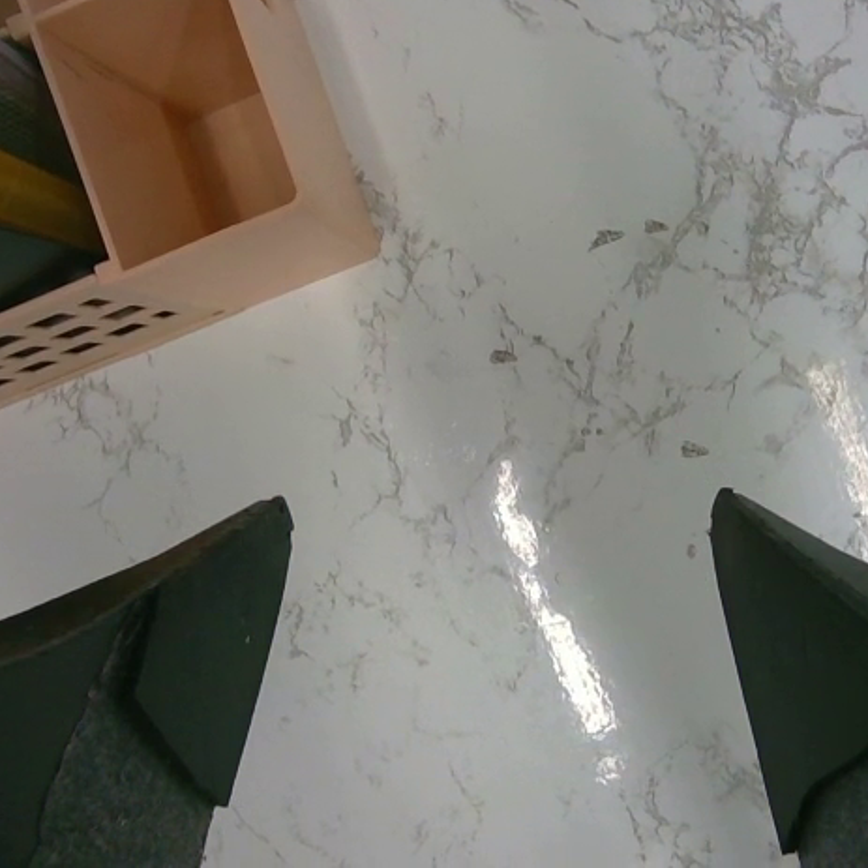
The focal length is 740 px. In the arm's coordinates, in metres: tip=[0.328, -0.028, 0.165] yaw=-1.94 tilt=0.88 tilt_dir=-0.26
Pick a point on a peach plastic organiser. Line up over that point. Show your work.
Peach plastic organiser: pixel (180, 70)
Spot straight below the gripper: (550, 463)
Gap right in the picture ~ -0.133 m
Gap up in the picture ~ 0.149 m
Picture right, in the arm's axes = (cos(yaw), sin(yaw)) = (cos(-1.94), sin(-1.94)) = (-0.361, -0.933)
Picture up, in the arm's axes = (-sin(yaw), cos(yaw)) = (0.933, -0.361)
Move = gap right * picture right + gap up * picture up = -0.133 * (-0.361, -0.933) + 0.149 * (0.933, -0.361) = (0.187, 0.070) m
Goal = tip + move = (0.328, -0.028) + (0.187, 0.070) = (0.515, 0.042) m
Distance to move = sqrt(0.187**2 + 0.070**2) = 0.200 m
Lined up already (within 0.02 m)? 0.200 >= 0.02, so no
